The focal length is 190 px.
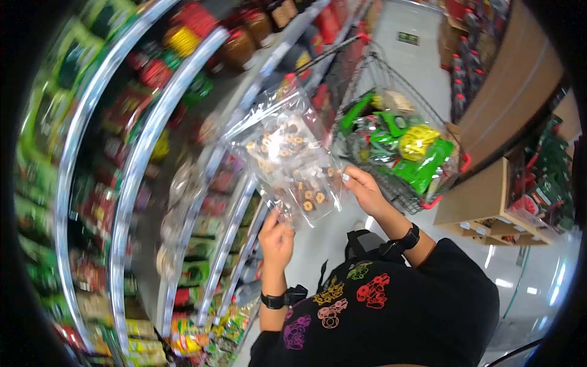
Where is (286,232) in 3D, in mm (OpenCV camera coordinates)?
(-24, 87, 325)

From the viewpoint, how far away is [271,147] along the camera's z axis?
0.30 meters

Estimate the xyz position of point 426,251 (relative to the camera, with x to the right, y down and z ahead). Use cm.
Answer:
(27.3, 14.8, 32.3)

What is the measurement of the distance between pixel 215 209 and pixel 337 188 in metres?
0.55

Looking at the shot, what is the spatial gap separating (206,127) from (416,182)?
2.350ft

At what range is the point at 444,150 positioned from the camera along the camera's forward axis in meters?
0.56

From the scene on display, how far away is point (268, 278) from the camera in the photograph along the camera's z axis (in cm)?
33.8

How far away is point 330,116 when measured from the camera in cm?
126.0

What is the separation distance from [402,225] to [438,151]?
0.44 meters

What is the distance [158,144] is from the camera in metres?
0.62

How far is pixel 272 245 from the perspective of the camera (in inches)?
12.69

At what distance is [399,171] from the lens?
61.6cm

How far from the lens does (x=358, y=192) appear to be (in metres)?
0.31

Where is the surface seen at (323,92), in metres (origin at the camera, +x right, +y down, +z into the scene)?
(0.148, -0.575, 1.095)

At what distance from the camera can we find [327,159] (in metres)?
0.32

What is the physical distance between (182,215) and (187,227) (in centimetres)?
5.8

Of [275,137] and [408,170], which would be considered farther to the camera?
[408,170]

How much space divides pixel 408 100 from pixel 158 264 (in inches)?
48.05

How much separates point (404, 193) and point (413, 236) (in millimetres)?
484
